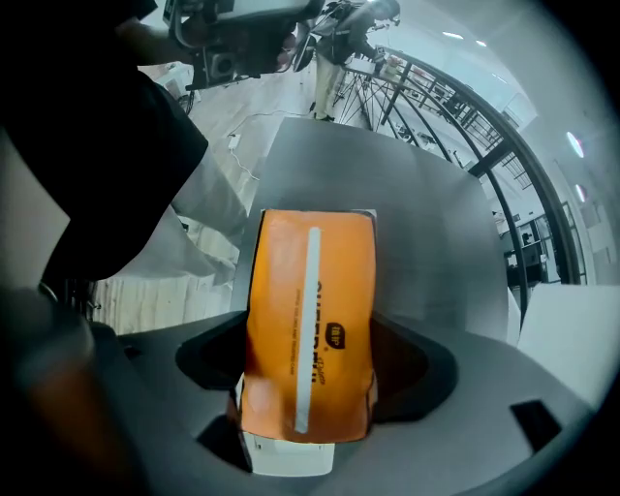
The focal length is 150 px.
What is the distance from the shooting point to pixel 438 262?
27.3 cm

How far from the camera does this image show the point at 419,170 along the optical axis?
0.357m

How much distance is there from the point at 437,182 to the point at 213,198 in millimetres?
712

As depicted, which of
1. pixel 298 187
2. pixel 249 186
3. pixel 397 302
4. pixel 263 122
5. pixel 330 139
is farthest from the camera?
pixel 263 122

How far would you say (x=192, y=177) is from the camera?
0.308 meters

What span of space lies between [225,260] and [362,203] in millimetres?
972

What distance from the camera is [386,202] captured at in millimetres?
305

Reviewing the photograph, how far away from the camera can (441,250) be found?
11.11 inches

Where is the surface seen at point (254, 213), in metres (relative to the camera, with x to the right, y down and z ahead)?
(-0.107, -0.057, 0.272)

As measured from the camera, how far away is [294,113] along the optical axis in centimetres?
175.4

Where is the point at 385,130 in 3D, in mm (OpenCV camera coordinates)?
(1055, -1578, 1624)

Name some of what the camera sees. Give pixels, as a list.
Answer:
- packet (308, 325)

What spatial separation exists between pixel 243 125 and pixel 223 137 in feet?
1.086

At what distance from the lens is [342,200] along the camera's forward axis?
0.973 ft

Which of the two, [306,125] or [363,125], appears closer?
[306,125]

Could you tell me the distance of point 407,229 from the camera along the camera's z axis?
0.949 feet

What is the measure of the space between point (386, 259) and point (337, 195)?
0.535ft

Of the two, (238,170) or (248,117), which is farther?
(248,117)
